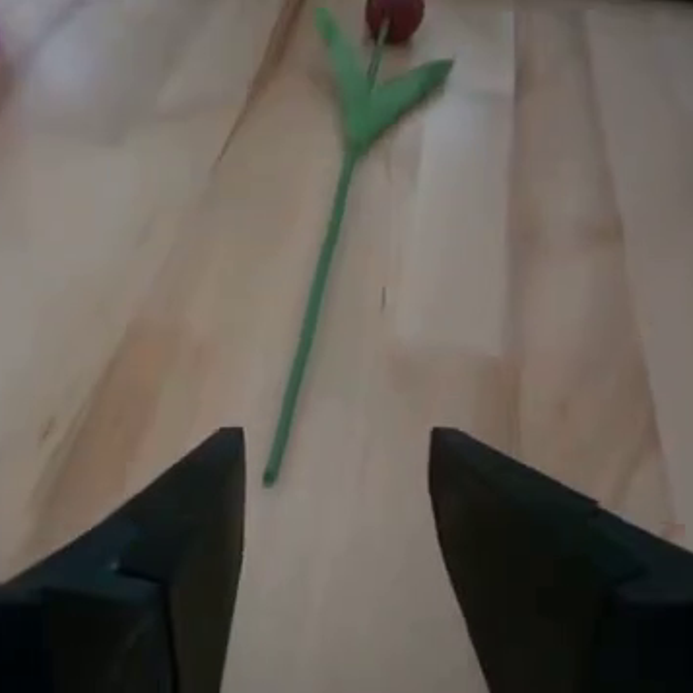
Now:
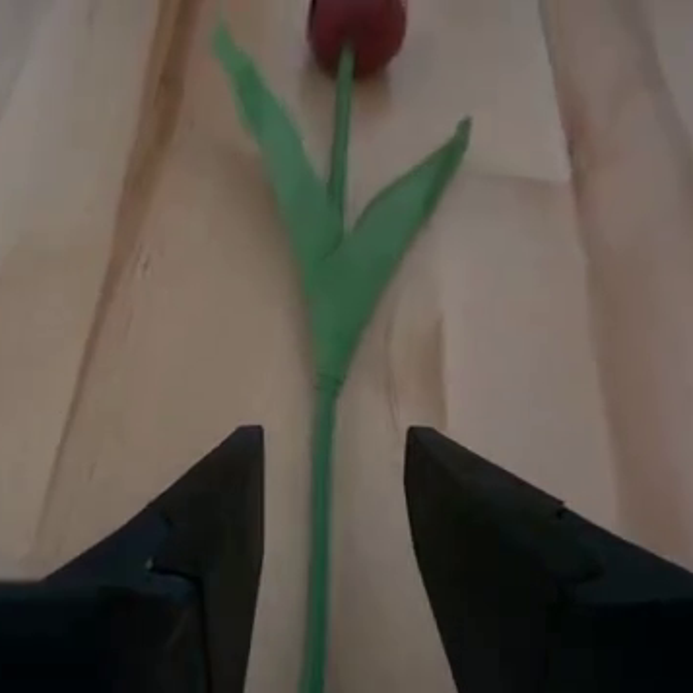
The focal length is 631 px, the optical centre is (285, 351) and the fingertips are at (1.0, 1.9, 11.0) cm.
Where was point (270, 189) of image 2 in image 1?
[331, 75]
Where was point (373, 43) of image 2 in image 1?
[403, 21]
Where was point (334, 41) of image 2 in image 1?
[379, 19]
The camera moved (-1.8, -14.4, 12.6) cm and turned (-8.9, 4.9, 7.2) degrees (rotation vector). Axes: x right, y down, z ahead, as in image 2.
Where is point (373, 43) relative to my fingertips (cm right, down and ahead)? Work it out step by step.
Same point in image 1: (403, 21)
Lens distortion: small
Without the rotation = (403, 21) rotated by (8.9, -4.9, -7.2) degrees = (305, -122)
Disparity in y = -122 - 43 = -165 px
Pixels from centre = -122 - 351 = -473 px
Depth = (focal length · move down - pixels from centre · move ahead) / disparity = (631 · (-14.4) - (-473) · 12.6) / (-165) = (-9086.4 - (-5959.8)) / (-165) = -3126.6 / (-165) = 18.9 cm
Right of the camera = (x - centre x) · depth / focal length = (373 - 285) · 18.9 / 631 = 2.6 cm
Down from the camera = (y - centre y) · depth / focal length = (43 - 351) · 18.9 / 631 = -9.2 cm
Offset = (right, down, depth) - fingertips = (2.6, -9.2, 18.9) - (1.0, 1.9, 11.0) = (1.6, -11.1, 7.9) cm
Would closing now pinch that exact spot? no
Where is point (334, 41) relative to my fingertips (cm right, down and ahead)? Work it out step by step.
Same point in image 1: (379, 19)
Lens distortion: small
Without the rotation = (379, 19) rotated by (8.9, -4.9, -7.2) degrees = (278, -122)
Disparity in y = -122 - 41 = -163 px
Pixels from centre = -122 - 351 = -473 px
Depth = (focal length · move down - pixels from centre · move ahead) / disparity = (631 · (-14.4) - (-473) · 12.6) / (-163) = (-9086.4 - (-5959.8)) / (-163) = -3126.6 / (-163) = 19.2 cm
Right of the camera = (x - centre x) · depth / focal length = (334 - 285) · 19.2 / 631 = 1.5 cm
Down from the camera = (y - centre y) · depth / focal length = (41 - 351) · 19.2 / 631 = -9.4 cm
Offset = (right, down, depth) - fingertips = (1.5, -9.4, 19.2) - (1.0, 1.9, 11.0) = (0.5, -11.3, 8.2) cm
Would closing now pinch that exact spot? no
